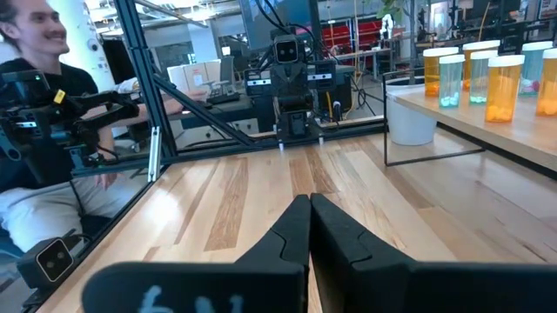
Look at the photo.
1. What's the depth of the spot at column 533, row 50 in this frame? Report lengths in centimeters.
31.9
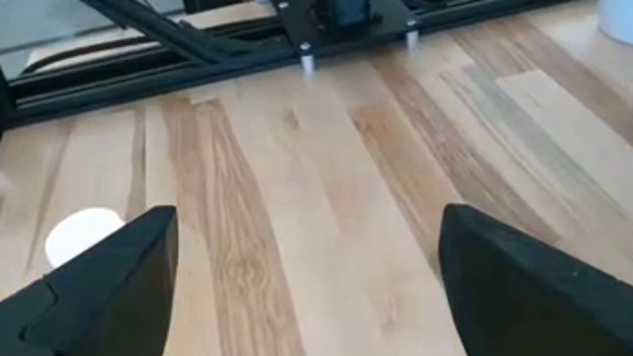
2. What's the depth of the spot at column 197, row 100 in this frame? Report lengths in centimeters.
55.6
